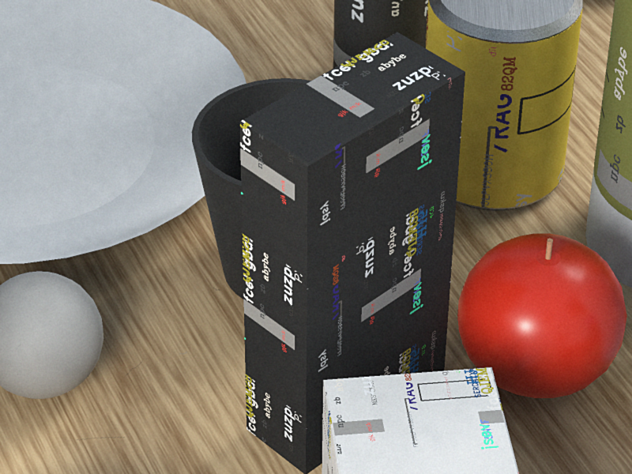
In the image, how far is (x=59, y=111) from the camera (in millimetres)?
1052

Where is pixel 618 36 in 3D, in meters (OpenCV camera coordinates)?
(0.136, -0.090, 0.893)

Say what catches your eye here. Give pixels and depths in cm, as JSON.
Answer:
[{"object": "box", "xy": [347, 235], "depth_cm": 79.3}, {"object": "can", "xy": [509, 93], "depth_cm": 94.7}]

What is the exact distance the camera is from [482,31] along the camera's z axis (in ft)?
3.051

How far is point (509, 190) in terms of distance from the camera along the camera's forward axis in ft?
3.238

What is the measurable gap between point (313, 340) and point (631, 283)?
0.209 m

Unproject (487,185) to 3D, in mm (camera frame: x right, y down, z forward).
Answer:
(85, -26, 985)

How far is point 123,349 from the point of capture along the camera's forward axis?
0.922 metres

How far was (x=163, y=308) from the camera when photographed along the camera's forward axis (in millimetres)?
944

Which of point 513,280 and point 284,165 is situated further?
point 513,280

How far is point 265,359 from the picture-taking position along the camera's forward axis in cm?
84.2

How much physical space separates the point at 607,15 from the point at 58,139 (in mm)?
324

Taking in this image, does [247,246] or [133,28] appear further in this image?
[133,28]

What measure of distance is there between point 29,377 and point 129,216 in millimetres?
134

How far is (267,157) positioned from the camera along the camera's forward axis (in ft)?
2.521

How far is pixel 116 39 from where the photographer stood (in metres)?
1.088

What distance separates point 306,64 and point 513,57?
188mm

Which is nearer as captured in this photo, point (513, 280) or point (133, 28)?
point (513, 280)
